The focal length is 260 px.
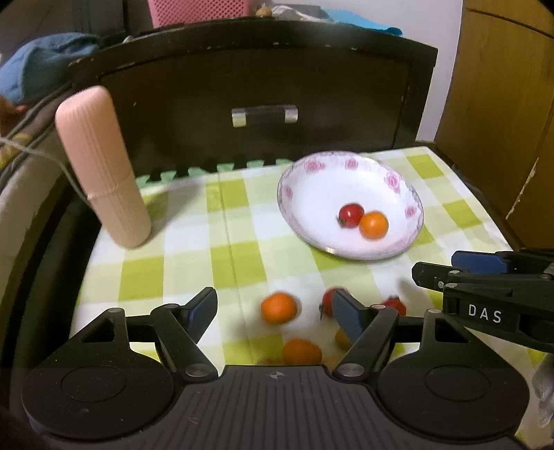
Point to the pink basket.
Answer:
[194, 10]

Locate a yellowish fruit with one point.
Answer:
[341,339]

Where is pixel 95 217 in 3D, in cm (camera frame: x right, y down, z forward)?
(-26.7, -2.4, 31.4)

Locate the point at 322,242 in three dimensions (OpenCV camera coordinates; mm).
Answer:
(50, 9, 280)

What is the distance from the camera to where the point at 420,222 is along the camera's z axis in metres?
0.273

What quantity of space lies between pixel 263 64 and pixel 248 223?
8.28 inches

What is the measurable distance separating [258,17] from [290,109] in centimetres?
17.4

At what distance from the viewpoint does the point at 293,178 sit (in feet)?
1.090

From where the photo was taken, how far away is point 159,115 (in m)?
0.310

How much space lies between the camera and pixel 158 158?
35.9cm

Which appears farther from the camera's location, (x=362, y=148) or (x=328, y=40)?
(x=362, y=148)

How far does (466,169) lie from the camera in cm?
71.1

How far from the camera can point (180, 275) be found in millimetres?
266

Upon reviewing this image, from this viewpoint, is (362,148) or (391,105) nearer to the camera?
(391,105)

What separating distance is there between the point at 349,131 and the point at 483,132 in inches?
24.42

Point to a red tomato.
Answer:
(328, 300)

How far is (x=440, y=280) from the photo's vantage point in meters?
0.150

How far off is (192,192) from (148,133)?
0.116 meters

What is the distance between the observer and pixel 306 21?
243 millimetres

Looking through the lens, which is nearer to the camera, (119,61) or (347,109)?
(119,61)
